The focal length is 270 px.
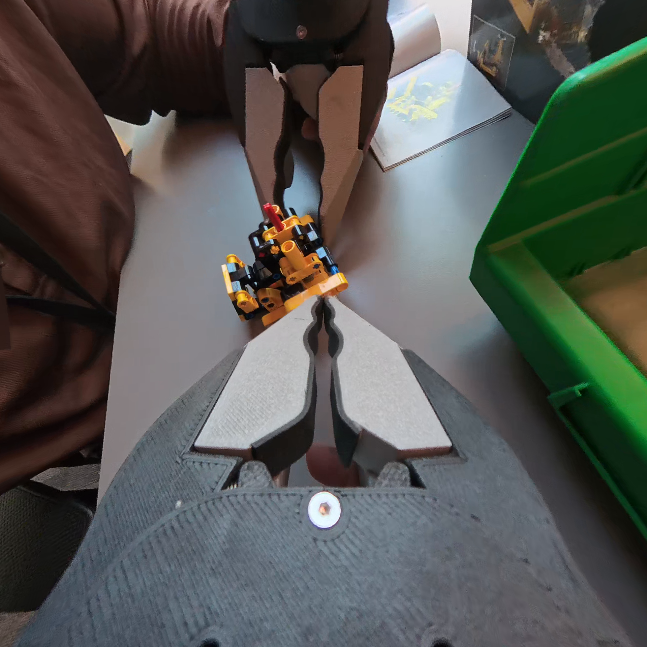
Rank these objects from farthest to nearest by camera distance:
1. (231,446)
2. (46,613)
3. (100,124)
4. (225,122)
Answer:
1. (225,122)
2. (100,124)
3. (231,446)
4. (46,613)

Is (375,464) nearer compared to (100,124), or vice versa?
(375,464)

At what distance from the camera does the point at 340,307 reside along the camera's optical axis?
121mm

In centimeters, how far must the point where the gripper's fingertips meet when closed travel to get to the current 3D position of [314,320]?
4.2

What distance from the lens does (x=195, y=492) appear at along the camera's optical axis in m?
0.056

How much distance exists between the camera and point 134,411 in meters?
0.200

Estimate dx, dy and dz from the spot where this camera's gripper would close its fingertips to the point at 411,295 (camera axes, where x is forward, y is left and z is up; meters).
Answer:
(0.019, -0.056, 0.004)

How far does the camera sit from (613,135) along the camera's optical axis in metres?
0.085

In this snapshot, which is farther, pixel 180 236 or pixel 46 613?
pixel 180 236

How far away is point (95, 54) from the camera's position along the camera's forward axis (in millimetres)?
277

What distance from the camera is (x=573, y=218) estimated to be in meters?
0.109

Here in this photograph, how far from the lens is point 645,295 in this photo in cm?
13.3

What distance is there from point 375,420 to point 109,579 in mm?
57

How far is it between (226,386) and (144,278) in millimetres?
238

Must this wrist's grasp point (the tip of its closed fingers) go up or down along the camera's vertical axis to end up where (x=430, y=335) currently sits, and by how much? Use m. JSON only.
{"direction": "down", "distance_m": 0.021}

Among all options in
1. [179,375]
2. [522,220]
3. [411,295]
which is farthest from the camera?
[179,375]

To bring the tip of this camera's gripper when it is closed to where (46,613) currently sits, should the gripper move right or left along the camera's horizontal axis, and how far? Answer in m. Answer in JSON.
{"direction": "left", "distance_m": 0.041}

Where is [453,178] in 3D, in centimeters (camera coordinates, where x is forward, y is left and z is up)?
(19.9, -9.5, 10.6)

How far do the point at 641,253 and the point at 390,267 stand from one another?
12.7 cm

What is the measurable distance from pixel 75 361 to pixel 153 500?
262 millimetres

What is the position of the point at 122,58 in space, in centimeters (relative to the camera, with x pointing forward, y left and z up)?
(29.0, 21.5, 28.3)

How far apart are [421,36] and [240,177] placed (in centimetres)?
22.0

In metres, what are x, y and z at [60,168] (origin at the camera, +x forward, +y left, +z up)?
(0.229, 0.222, 0.130)

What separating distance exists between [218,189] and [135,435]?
239 millimetres

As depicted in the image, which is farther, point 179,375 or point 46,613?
point 179,375

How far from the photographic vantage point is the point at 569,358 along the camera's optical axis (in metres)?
0.091

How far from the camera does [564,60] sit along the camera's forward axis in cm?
15.7
